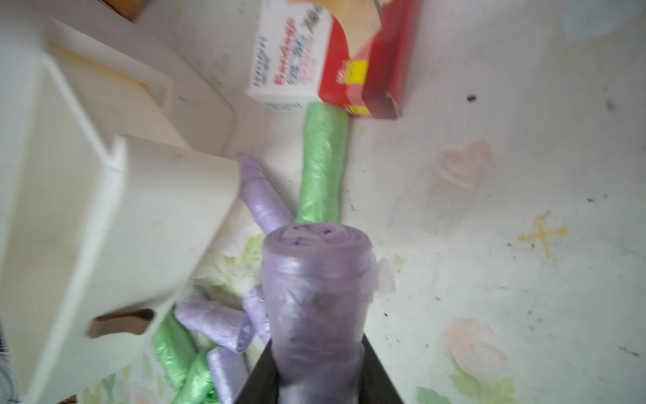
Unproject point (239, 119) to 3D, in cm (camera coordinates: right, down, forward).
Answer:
(-9.6, -10.5, 27.9)

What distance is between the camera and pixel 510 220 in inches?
6.35

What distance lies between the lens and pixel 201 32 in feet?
1.015

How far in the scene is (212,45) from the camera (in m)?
0.299

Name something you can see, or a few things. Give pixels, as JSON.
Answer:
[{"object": "held roll", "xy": [315, 307]}]

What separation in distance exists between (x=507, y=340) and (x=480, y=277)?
0.142ft

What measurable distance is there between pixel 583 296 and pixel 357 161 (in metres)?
0.176

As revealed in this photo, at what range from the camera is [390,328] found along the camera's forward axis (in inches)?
7.84

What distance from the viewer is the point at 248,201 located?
0.235 meters

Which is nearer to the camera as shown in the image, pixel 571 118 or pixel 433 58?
pixel 571 118

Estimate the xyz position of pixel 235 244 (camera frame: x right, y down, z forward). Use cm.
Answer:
(-10.3, 3.9, 28.4)

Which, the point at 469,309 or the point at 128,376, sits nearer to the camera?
the point at 469,309

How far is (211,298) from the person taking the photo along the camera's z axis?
30.5 cm

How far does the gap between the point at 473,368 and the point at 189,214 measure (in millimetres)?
234

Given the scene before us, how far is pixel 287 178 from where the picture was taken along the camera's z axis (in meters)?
0.248

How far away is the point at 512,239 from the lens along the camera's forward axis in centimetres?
16.1

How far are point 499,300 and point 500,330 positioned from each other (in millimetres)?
21

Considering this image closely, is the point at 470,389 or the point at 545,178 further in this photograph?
the point at 470,389
